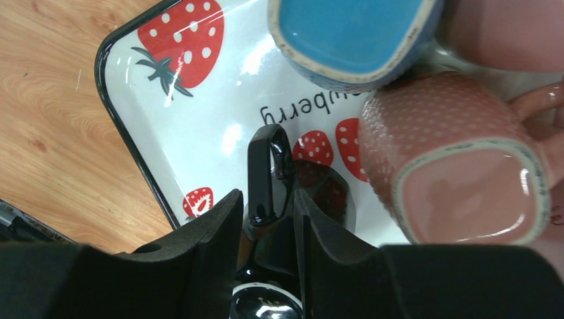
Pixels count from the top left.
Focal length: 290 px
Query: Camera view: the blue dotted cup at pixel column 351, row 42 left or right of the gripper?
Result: Right
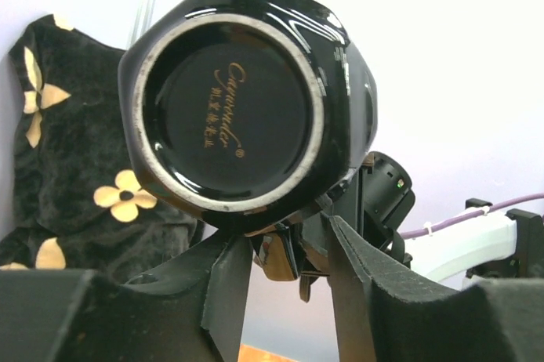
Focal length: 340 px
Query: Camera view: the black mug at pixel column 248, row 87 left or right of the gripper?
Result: Left
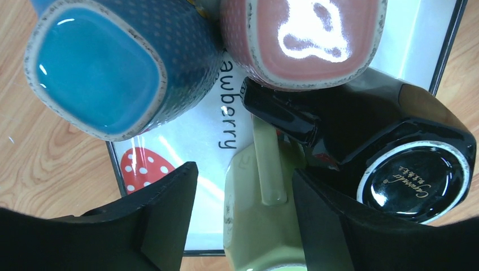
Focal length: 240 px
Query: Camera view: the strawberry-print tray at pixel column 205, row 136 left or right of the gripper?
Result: Left
